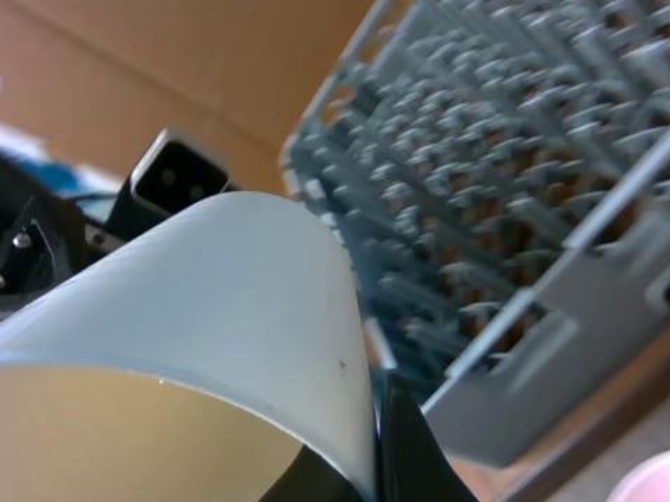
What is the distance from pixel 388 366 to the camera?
0.346 meters

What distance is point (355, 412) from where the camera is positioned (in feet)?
0.239

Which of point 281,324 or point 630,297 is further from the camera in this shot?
point 630,297

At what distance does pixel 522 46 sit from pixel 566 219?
0.208 m

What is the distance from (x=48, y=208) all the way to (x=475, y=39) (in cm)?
45.9

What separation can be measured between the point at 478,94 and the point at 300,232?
1.319ft

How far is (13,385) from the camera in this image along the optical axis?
9.5 cm

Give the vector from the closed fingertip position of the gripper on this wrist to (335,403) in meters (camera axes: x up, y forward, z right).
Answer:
(0.011, -0.024, -0.006)

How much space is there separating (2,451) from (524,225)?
0.349 metres

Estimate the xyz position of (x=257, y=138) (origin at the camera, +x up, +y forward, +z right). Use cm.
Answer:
(21.0, 85.6, -14.3)

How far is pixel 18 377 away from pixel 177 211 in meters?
0.185

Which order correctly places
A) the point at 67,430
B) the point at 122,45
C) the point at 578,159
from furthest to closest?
1. the point at 122,45
2. the point at 578,159
3. the point at 67,430

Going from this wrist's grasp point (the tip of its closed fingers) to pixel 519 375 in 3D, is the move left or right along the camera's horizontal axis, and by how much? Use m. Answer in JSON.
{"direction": "right", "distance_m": 0.101}

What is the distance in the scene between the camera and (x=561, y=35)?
0.391 meters

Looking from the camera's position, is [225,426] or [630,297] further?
[630,297]

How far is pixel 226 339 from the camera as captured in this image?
0.070 m

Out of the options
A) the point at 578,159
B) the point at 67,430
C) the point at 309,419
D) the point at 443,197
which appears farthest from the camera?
the point at 443,197

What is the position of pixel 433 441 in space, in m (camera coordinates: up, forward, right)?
(-0.028, 0.065, 0.014)

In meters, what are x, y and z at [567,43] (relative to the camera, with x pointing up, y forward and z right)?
(0.182, 0.381, 0.204)

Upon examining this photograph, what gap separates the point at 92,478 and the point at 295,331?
2.66 inches

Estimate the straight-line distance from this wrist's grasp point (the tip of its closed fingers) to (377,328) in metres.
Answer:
0.291

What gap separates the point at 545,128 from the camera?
367 mm

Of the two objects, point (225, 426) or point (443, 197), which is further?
point (443, 197)

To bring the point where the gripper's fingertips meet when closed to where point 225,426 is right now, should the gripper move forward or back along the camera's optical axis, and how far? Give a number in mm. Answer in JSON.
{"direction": "forward", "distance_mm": 26}

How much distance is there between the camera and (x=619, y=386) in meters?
0.259

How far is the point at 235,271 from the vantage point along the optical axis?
9.0 cm

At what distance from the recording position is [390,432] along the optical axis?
0.068 m
